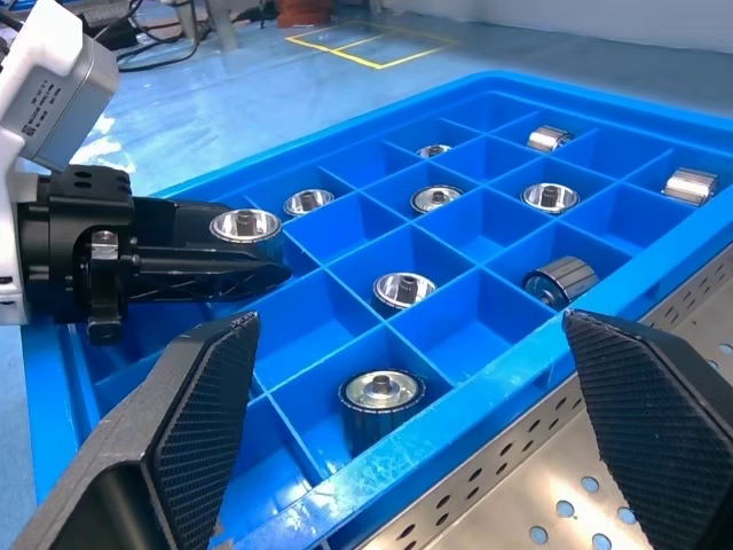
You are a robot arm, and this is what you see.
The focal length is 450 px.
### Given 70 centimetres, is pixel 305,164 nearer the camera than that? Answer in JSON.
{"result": true}

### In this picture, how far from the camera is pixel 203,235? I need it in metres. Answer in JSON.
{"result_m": 0.231}

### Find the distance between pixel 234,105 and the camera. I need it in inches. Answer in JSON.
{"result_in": 23.4}

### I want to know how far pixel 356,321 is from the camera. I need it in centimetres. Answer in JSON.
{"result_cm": 22.5}

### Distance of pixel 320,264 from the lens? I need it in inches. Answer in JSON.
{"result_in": 9.2}

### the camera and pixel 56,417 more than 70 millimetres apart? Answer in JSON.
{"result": true}

